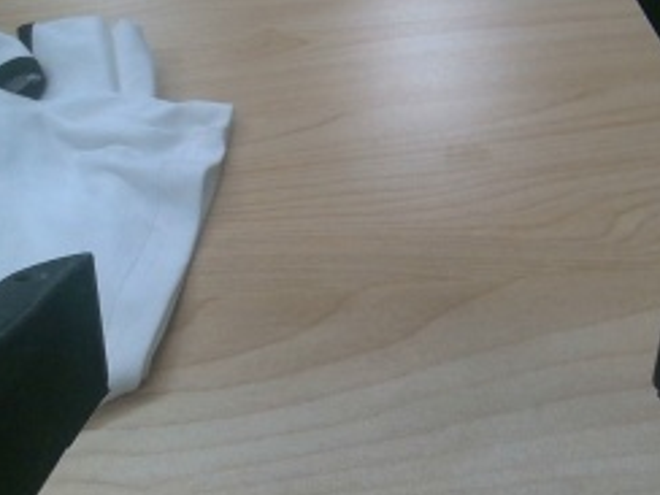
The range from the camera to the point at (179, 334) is 209 mm.
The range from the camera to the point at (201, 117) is 262 mm.
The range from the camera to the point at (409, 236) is 222 mm.
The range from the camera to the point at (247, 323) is 208 mm.
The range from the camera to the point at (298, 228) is 231 mm.
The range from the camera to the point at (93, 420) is 193 mm.
